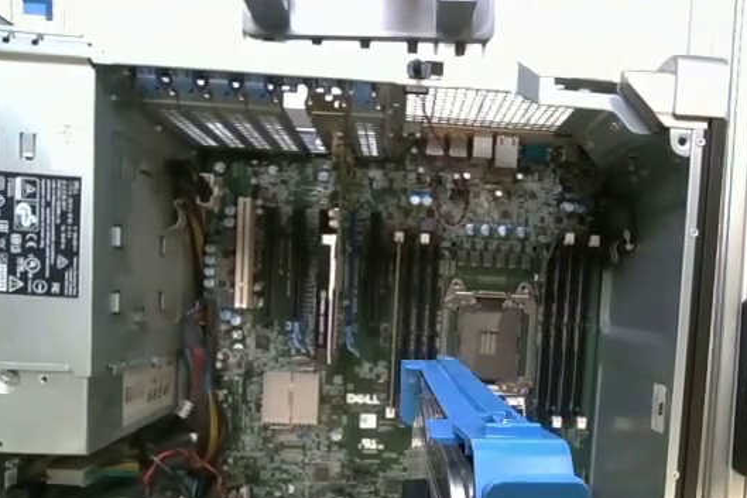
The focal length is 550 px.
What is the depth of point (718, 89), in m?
0.30
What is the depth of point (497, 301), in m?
0.45
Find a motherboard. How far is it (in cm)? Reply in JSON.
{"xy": [298, 270], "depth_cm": 43.9}
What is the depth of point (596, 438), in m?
0.46
